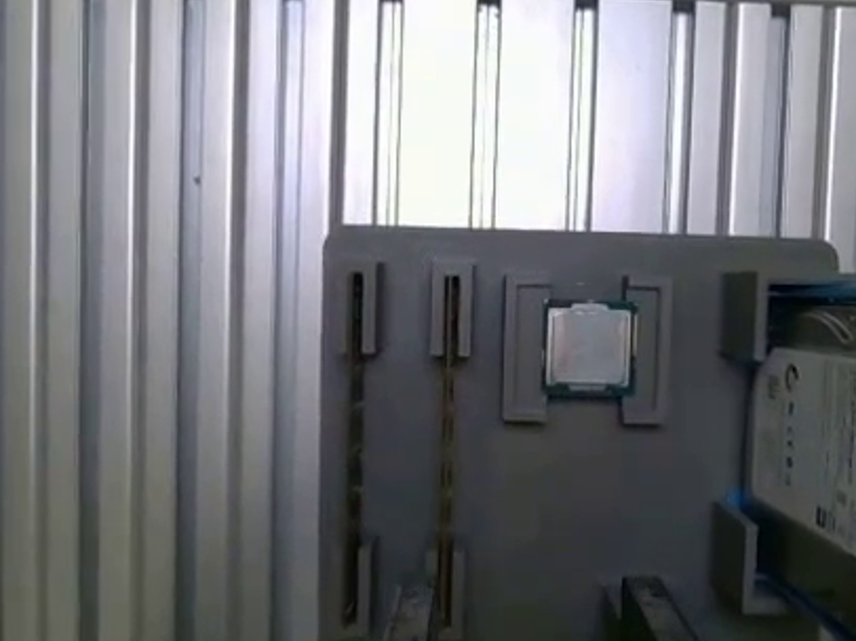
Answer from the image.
**Question:** Which object has less sideways clearance from the picture's right border, the chip near [587, 346] or the ram?
a) the chip b) the ram
**Answer:** a)

**Question:** To put a marker next to the chip near [587, 346] on the side nearest the ram, should it go on the right or left of the chip near [587, 346] in the photo?
a) left b) right
**Answer:** a)

